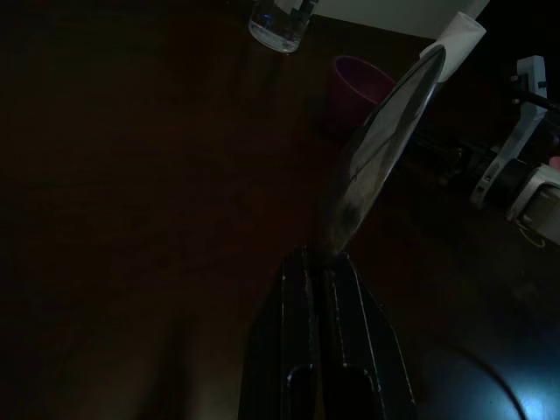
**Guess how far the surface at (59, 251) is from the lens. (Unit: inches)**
~8 in.

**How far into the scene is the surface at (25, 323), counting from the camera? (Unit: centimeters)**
~17 cm.

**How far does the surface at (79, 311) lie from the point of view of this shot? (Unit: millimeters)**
~177 mm.

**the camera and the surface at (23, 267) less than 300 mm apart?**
Yes.

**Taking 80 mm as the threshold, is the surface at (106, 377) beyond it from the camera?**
Yes.

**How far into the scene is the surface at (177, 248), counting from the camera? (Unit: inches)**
~9 in.

